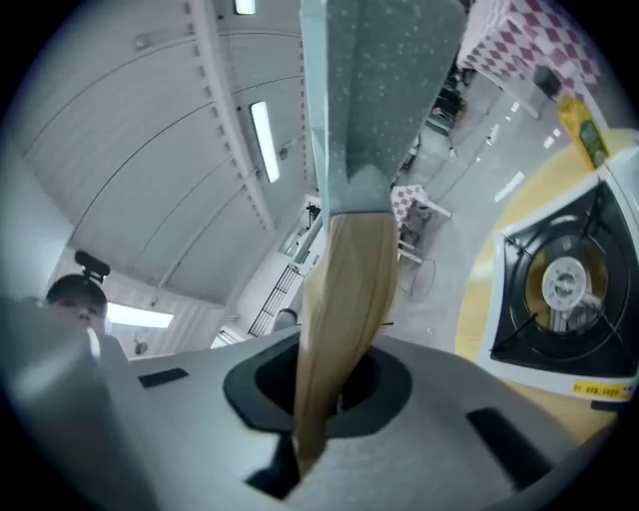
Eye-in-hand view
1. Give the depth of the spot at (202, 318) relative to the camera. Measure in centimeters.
231.7
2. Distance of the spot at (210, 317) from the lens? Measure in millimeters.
2447
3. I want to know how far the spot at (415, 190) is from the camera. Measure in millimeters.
1523
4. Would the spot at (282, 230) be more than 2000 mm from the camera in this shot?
yes
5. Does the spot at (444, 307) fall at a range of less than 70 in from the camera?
yes
